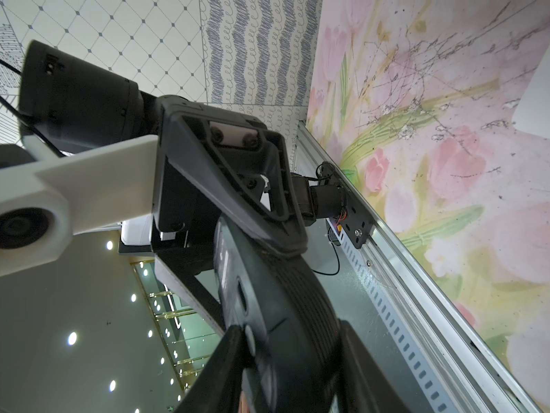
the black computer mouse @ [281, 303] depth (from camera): 77 millimeters
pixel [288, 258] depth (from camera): 89 millimeters
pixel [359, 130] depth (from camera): 398 millimeters
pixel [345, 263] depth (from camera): 478 millimeters
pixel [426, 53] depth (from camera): 257 millimeters
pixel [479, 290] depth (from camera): 224 millimeters
